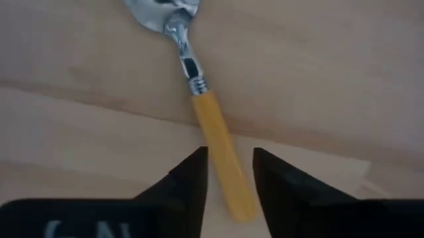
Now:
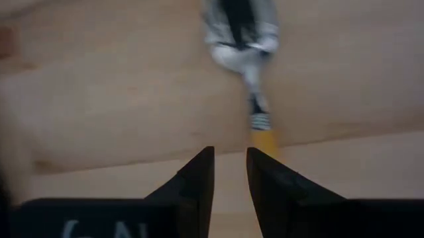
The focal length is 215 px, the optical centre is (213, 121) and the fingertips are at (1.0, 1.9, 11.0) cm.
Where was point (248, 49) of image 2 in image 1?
[167, 3]
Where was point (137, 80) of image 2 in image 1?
out of view
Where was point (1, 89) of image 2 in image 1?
out of view
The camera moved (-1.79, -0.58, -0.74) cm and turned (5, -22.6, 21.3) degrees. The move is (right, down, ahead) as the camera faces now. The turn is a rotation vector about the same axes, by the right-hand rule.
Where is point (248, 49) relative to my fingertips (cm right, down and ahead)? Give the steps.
Match in image 1: (167, 3)
Lens distortion: small
Corrected for the turn = (167, 3) rotated by (-5, 22.6, -21.3) degrees = (218, 38)
Parallax in x = 218 - 248 = -30 px
Pixels from centre = 218 - 213 = 5 px
Depth = (focal length × move right - pixels from centre × move ahead) / parallax = (215 × (-1.79) - 5 × (-0.74)) / (-30) = (-384.85 - (-3.7)) / (-30) = -381.15 / (-30) = 12.7 cm
Right of the camera = (x - centre x) × depth / focal length = (248 - 213) × 12.7 / 215 = 2.1 cm
Down from the camera = (y - centre y) × depth / focal length = (49 - 121) × 12.7 / 215 = -4.3 cm
From the fingertips = (right, down, depth) - fingertips = (2.1, -4.3, 12.7) - (1.0, 1.9, 11.0) = (1.1, -6.2, 1.7) cm
Between the fingers? no
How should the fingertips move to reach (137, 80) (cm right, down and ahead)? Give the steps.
Match in image 1: out of view, so can't triangulate
Depth ≈ 15.3 cm
Right of the camera = (x - centre x) × depth / focal length = (137 - 213) × 15.3 / 215 = -5.4 cm
Down from the camera = (y - centre y) × depth / focal length = (80 - 121) × 15.3 / 215 = -2.9 cm
From the fingertips = (right, down, depth) - fingertips = (-5.4, -2.9, 15.3) - (1.0, 1.9, 11.0) = (-6.4, -4.8, 4.3) cm
Between the fingers? no
